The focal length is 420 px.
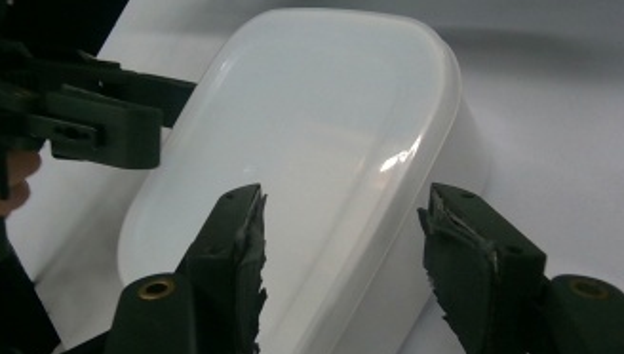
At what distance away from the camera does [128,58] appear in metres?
0.404

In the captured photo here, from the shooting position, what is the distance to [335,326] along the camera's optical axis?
0.107 m

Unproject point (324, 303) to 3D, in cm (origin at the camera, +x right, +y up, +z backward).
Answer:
(0.3, -3.3, -10.6)

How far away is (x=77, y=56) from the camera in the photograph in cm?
22.1

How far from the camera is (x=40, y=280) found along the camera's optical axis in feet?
1.107

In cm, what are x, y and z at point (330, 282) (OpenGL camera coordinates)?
(0.5, -2.8, -10.7)

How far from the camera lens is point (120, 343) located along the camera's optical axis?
0.055 metres

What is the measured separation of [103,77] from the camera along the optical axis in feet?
0.661

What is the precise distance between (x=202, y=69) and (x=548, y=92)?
0.784 feet

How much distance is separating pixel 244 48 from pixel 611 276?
15.2 cm

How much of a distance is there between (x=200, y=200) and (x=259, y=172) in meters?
0.028

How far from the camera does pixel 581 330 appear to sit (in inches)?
2.15

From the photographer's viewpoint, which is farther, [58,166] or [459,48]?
[58,166]

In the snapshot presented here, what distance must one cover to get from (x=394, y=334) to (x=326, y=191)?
65 mm

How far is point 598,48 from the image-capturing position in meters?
0.153

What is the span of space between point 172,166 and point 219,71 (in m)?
0.044

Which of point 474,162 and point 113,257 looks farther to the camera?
point 113,257

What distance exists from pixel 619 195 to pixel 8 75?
0.246m

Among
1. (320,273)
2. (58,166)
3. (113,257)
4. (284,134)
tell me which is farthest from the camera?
(58,166)

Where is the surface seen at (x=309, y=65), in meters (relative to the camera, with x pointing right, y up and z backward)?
(-0.001, 0.038, -0.144)

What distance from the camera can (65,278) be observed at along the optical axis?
1.032 feet

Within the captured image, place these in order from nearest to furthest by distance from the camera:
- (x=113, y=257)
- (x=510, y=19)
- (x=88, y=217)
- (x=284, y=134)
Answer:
(x=284, y=134) < (x=510, y=19) < (x=113, y=257) < (x=88, y=217)

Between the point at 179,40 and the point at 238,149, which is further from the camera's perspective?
the point at 179,40
